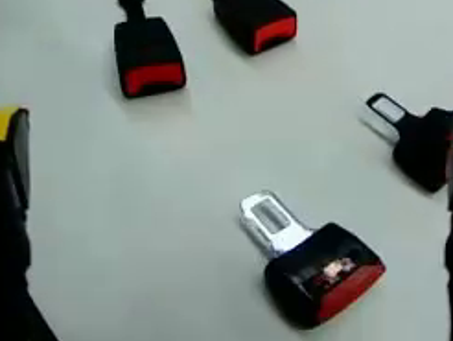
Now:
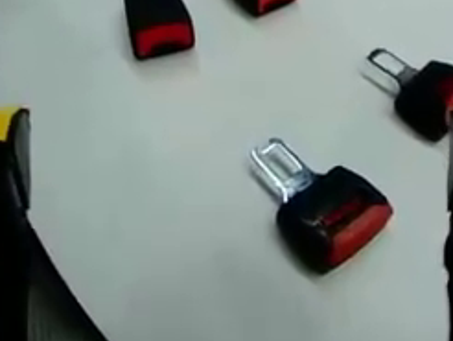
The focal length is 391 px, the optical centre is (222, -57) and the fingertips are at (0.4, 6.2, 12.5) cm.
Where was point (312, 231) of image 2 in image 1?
[300, 288]
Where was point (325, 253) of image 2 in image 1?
[313, 310]
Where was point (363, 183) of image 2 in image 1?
[356, 242]
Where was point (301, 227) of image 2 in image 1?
[289, 284]
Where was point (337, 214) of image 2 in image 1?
[328, 273]
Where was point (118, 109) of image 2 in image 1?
[107, 152]
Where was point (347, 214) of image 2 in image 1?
[337, 273]
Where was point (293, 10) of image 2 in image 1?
[290, 49]
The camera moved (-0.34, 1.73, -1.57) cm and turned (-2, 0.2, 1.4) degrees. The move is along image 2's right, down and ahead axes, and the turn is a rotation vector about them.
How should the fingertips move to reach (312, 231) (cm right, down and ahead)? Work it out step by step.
In image 1: (300, 288)
Lens distortion: too large to triangulate
Depth ≈ 14.5 cm
Right of the camera ≈ 4.3 cm
Down from the camera ≈ 13.7 cm
Offset = (right, down, depth) - fingertips = (4.3, 13.7, 14.5) - (0.4, 6.2, 12.5) = (3.9, 7.5, 2.0) cm
If I closed now, would that point be between the fingertips? no
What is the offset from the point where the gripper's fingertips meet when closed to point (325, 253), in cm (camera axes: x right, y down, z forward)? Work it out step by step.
In image 1: (313, 310)
Lens distortion: too large to triangulate
Depth ≈ 13.6 cm
Right of the camera ≈ 4.8 cm
Down from the camera ≈ 14.6 cm
Offset = (right, down, depth) - fingertips = (4.8, 14.6, 13.6) - (0.4, 6.2, 12.5) = (4.4, 8.4, 1.1) cm
If I closed now, would that point be between the fingertips? no
